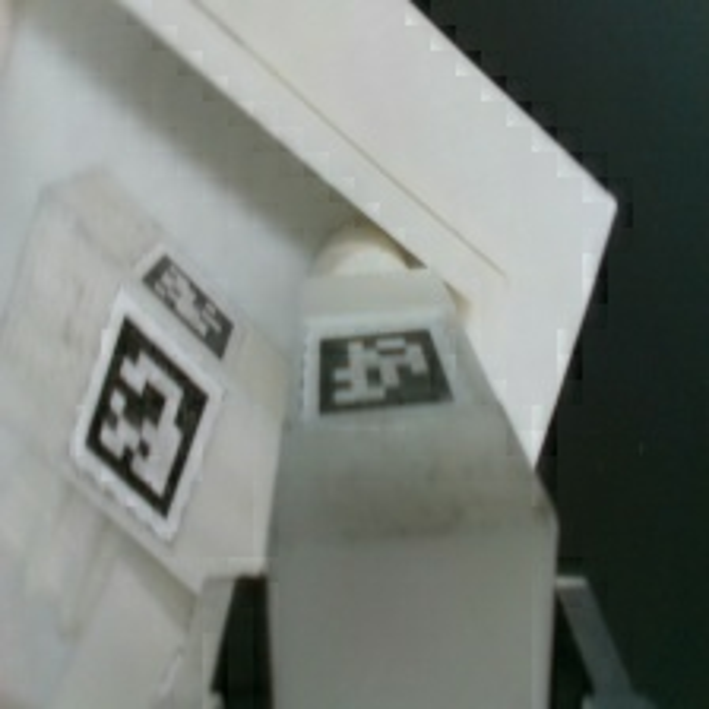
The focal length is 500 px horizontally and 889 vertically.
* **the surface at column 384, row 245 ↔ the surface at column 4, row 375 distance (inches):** 3.3
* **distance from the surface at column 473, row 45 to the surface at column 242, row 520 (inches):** 3.7
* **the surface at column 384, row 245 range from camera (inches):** 4.8
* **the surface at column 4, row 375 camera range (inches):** 4.2
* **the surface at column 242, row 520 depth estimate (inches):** 4.6
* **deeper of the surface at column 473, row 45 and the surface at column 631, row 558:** surface at column 631, row 558
